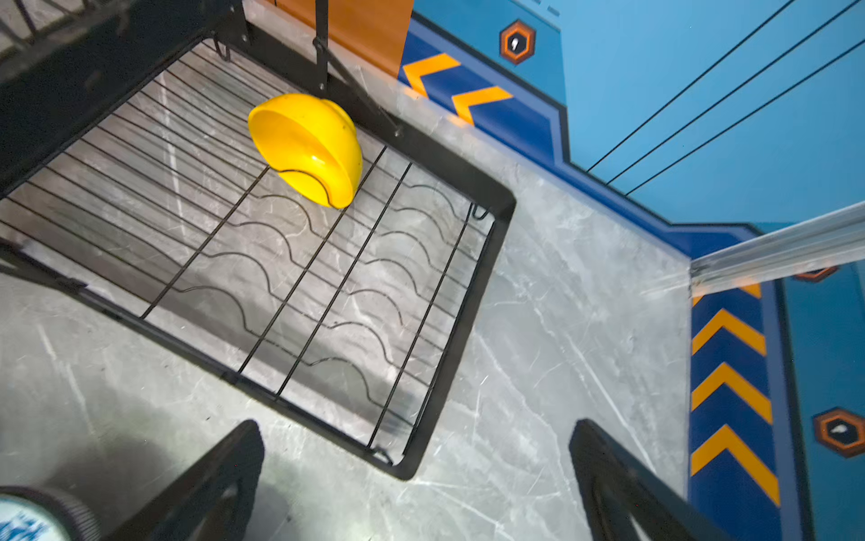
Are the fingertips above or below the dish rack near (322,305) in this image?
In the image, the fingertips are below the dish rack near (322,305).
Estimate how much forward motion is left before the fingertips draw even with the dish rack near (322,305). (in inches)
7.9 inches along the approach axis.
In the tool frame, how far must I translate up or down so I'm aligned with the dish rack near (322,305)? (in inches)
Shift 3.6 inches down.
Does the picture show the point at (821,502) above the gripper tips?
No.
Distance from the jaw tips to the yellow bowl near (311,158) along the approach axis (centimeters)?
28.1 centimeters along the approach axis.
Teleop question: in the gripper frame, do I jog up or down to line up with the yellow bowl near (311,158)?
Shift up.
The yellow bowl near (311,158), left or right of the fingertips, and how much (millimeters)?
Should be 116 millimeters left.
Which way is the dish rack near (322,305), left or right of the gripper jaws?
Left.
